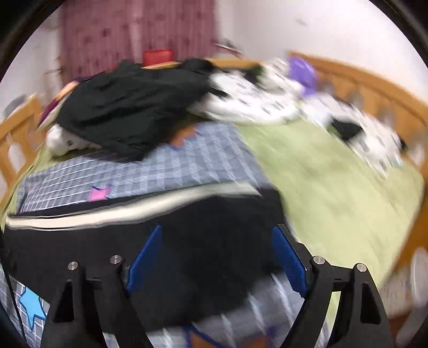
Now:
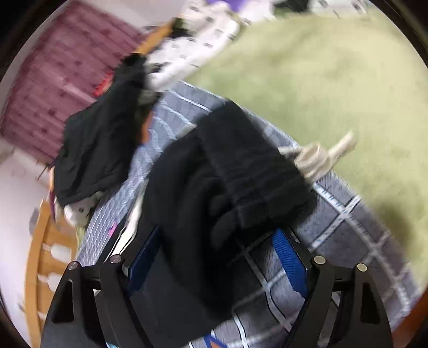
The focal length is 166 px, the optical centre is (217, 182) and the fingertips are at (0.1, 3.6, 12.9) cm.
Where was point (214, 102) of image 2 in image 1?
[261, 178]
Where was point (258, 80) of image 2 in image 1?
[291, 179]
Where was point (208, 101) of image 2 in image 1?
[255, 171]
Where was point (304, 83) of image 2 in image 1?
[315, 205]
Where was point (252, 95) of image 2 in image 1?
[283, 188]
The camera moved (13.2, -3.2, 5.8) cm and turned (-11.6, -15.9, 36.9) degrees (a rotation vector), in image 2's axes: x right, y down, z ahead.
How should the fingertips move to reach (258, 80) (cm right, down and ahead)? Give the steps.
In image 1: (291, 179)
Lens distortion: noticeable, but triangulation still works here
Without the rotation = (291, 179) rotated by (11.6, 15.9, -36.9) degrees = (325, 71)
Shift in x = 325 - 258 = 67 px
Pixels from centre = 325 - 217 = 108 px
Depth = (focal length * move right - pixels from centre * move ahead) / shift = (166 * 13.2 - 108 * 5.8) / 67 = (2191.2 - 626.4) / 67 = 1564.8 / 67 = 23.4 cm
Right of the camera ~ 6.8 cm
Down from the camera ~ -17.1 cm
Offset = (right, down, depth) - fingertips = (6.8, -17.1, 23.4) - (0.1, 3.6, 12.9) = (6.7, -20.7, 10.5) cm
Between the fingers? no
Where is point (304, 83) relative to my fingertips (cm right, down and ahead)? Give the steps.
In image 1: (315, 205)
Lens distortion: too large to triangulate
Depth by eye ~ 17.0 cm
Right of the camera ~ 11.6 cm
Down from the camera ~ -13.2 cm
Offset = (right, down, depth) - fingertips = (11.6, -13.2, 17.0) - (0.1, 3.6, 12.9) = (11.5, -16.8, 4.1) cm
Between the fingers? no
